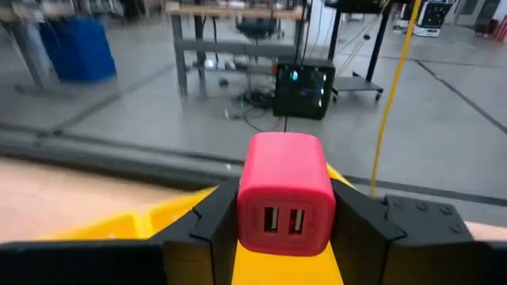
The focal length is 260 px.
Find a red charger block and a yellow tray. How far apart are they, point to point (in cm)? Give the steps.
Red charger block: pixel (286, 197), depth: about 8.1 cm
Yellow tray: pixel (261, 268), depth: about 19.4 cm
Offset across the image: about 7.7 cm
Depth offset = 19.4 - 8.1 = 11.3 cm
Distance = sqrt(offset across the image^2 + depth offset^2) = sqrt(7.7^2 + 11.3^2) = 13.7 cm
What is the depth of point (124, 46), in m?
4.45
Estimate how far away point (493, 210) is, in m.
1.49
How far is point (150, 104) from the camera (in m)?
2.55
